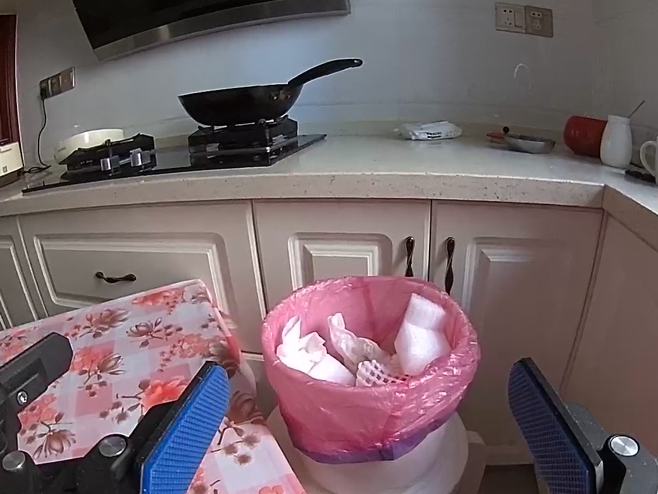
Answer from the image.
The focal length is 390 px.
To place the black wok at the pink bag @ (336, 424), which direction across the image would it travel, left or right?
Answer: right
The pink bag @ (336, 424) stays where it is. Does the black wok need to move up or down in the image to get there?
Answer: down
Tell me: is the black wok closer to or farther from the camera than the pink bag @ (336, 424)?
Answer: farther
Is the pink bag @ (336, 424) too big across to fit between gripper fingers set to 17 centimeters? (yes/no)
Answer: yes
